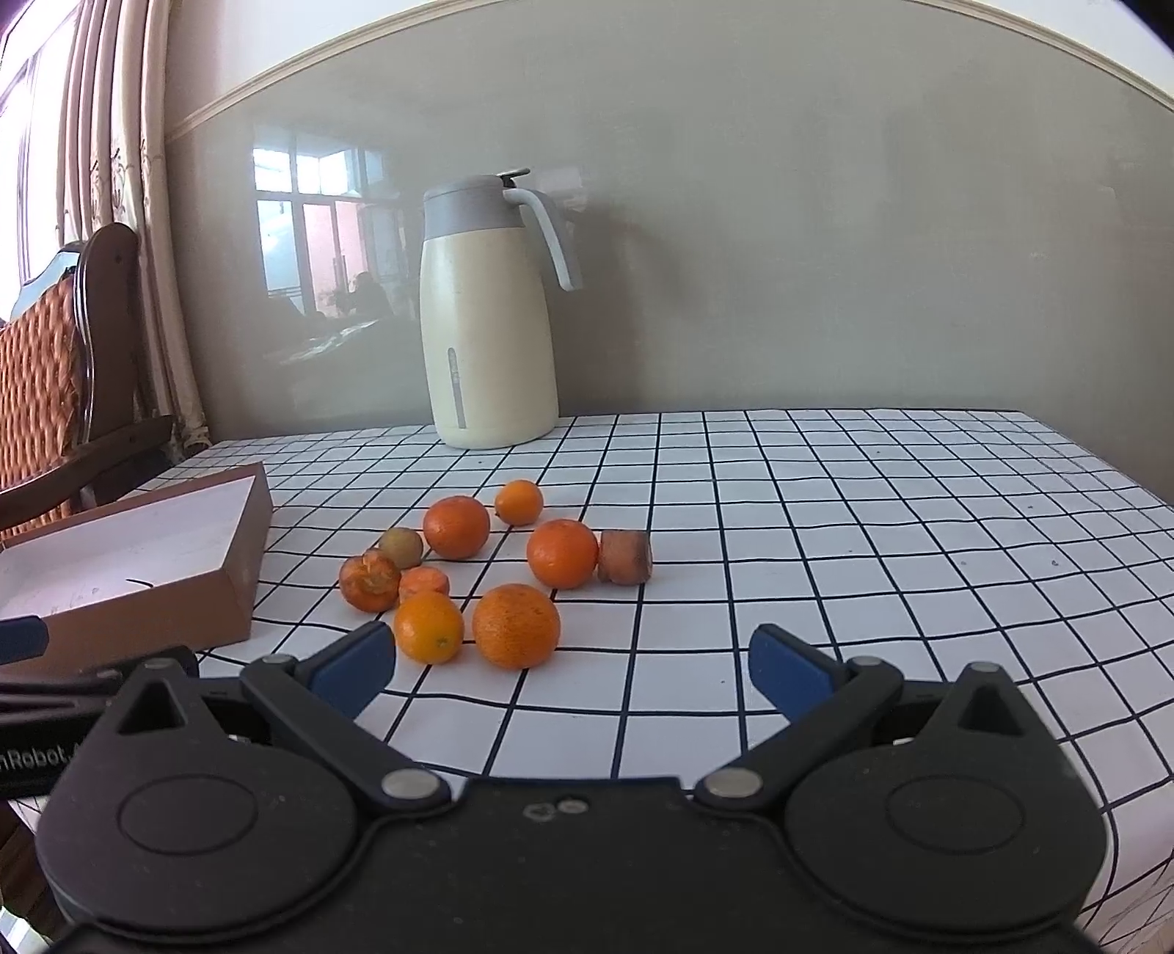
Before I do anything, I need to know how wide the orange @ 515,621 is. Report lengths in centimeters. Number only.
4.0
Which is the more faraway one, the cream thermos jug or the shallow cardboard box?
cream thermos jug
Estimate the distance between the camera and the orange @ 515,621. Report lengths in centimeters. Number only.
23.2
